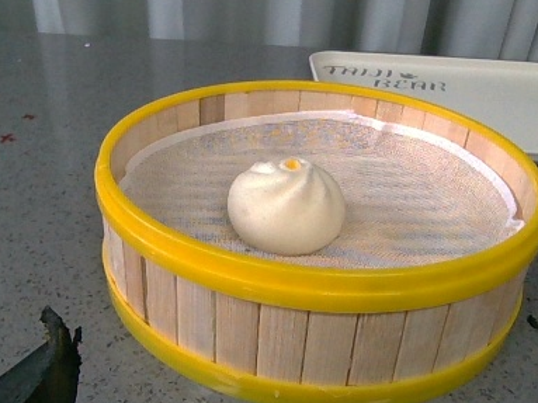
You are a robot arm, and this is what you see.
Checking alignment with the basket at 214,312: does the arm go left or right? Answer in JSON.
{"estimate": "left"}
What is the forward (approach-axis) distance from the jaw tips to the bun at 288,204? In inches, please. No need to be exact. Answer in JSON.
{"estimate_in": 6}
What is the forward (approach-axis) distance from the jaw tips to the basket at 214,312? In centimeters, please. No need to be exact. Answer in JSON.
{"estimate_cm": 9}
